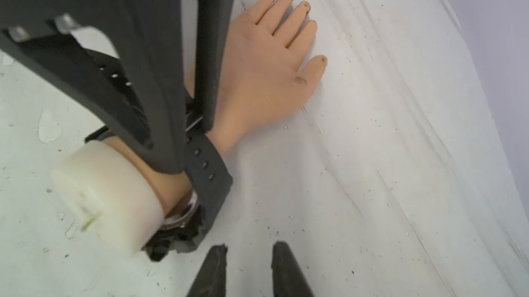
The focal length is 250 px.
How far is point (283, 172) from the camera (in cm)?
21.4
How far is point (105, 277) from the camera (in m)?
0.144
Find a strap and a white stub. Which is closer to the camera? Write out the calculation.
Strap: at (207, 165), depth ≈ 11.7 cm
White stub: at (109, 194), depth ≈ 9.4 cm
Depths: 9.4 < 11.7
Answer: white stub
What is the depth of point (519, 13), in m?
0.415
